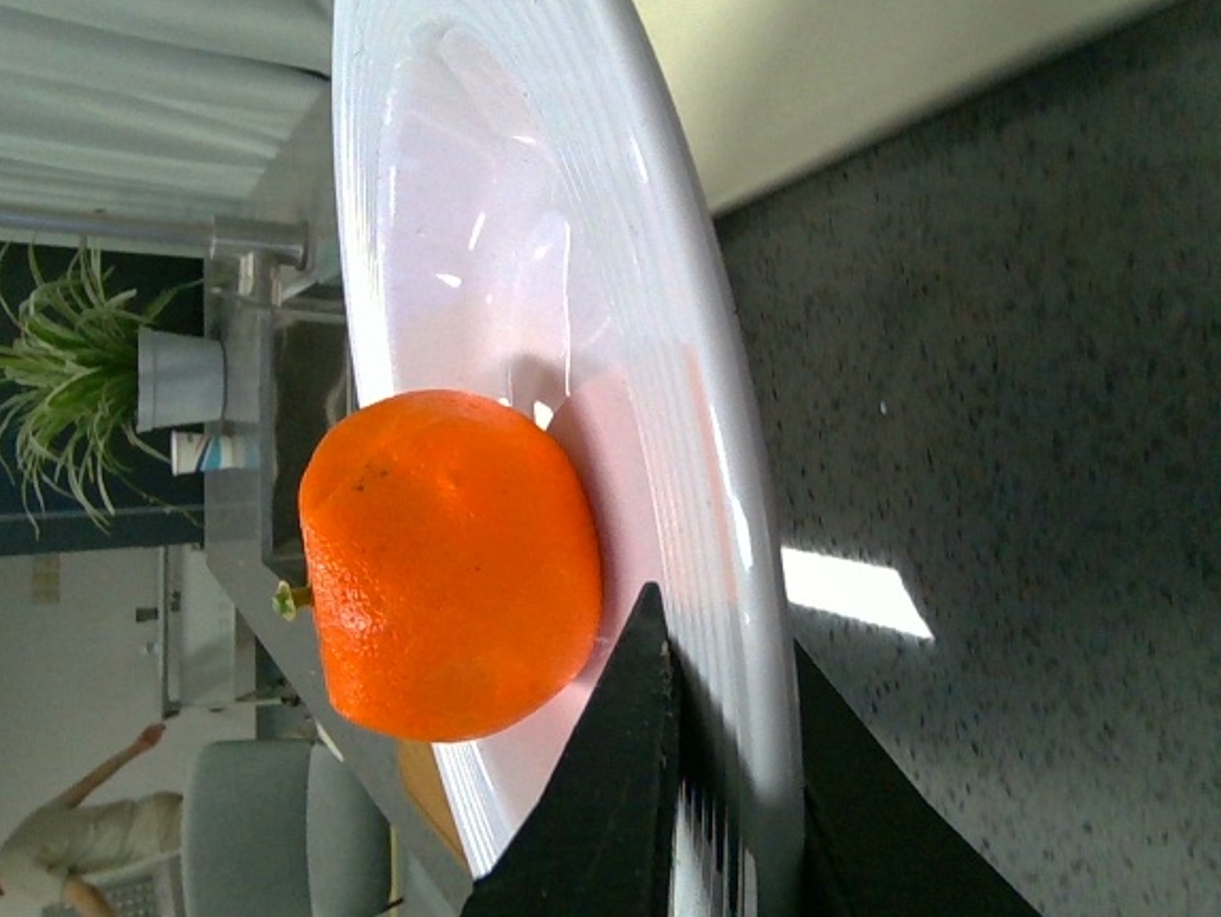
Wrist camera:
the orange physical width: 5 cm
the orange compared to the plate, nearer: the orange
